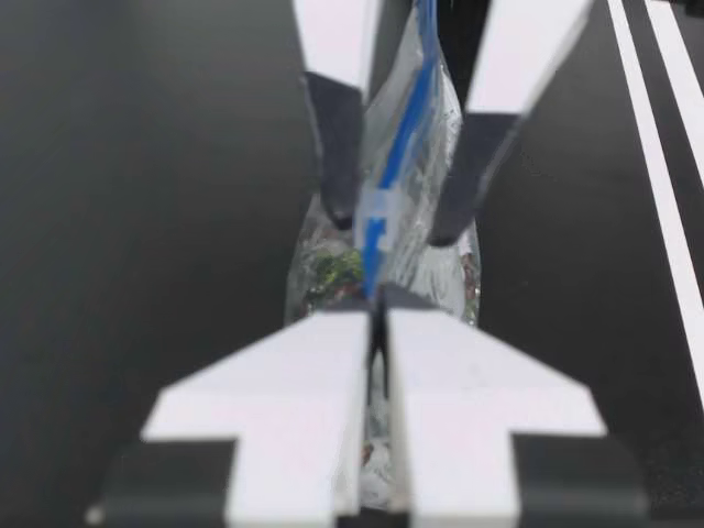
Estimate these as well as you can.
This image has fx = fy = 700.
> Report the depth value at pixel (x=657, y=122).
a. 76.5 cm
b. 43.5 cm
b
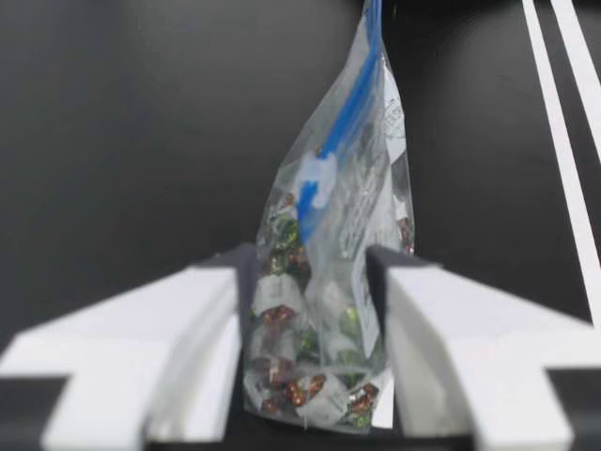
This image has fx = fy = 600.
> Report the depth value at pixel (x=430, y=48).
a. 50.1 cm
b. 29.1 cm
a
